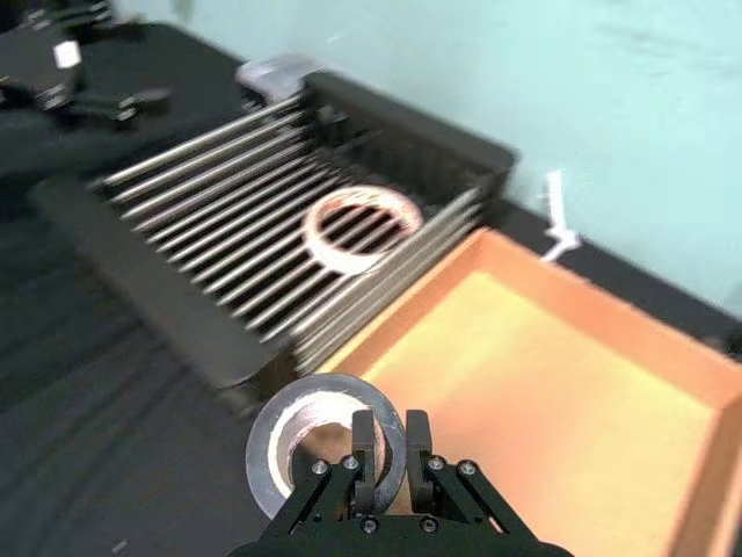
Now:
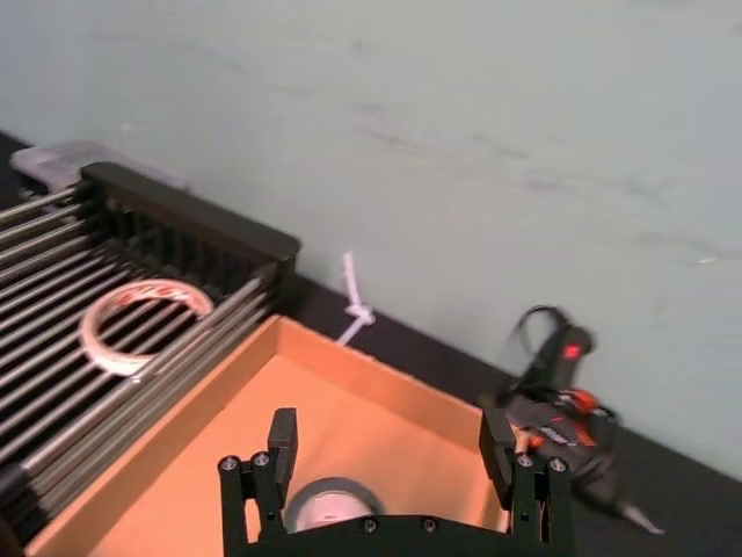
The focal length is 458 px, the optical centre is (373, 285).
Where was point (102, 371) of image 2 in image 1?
[321, 267]
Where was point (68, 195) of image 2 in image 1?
[292, 104]
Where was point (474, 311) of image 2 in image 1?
[710, 243]
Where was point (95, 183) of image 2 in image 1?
[316, 91]
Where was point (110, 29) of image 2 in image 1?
out of view
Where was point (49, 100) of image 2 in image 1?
[264, 15]
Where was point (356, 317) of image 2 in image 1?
[558, 241]
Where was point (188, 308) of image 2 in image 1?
[393, 215]
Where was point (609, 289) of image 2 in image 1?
out of view
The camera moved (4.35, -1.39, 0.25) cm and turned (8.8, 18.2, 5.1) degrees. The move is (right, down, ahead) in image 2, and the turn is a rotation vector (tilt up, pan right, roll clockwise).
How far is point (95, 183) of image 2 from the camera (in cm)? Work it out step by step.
Match in image 1: (316, 91)
Lens distortion: small
With the camera's turn undone = (316, 91) rotated by (-8.8, -18.2, -5.1) degrees = (149, 168)
Disparity in x = 149 − 95 = 54 px
Pixels from centre = 149 − 373 = -224 px
Depth = (focal length × move right − pixels from centre × move ahead) / disparity = (458 × 4.35 − (-224) × 0.25) / 54 = (1992.3 − (-56)) / 54 = 2048.3 / 54 = 37.9 cm
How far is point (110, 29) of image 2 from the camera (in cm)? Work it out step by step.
Match in image 1: out of view, so can't triangulate
Depth by eye ≈ 43.8 cm
